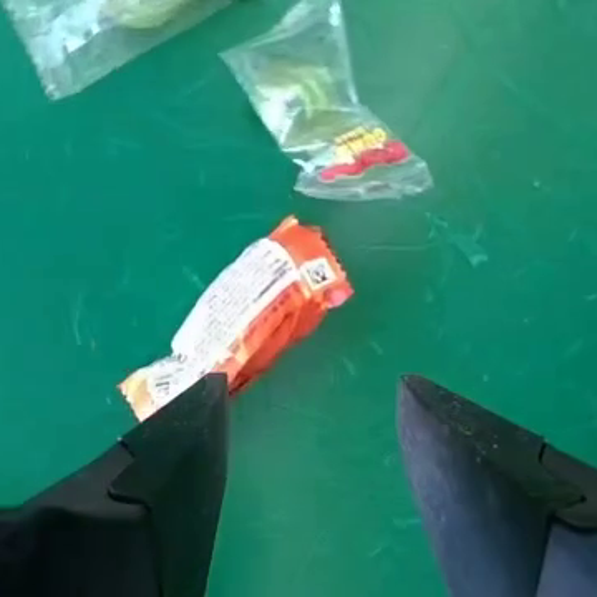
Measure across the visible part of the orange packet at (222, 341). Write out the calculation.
Physical size ≈ 8.6 cm
Edges: (138, 418), (327, 246)
Size in the image = √((327 − 138)² + (418 − 246)²) = 256 px
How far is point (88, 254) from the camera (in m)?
0.180
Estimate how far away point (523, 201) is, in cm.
18.2
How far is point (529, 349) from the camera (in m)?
0.192
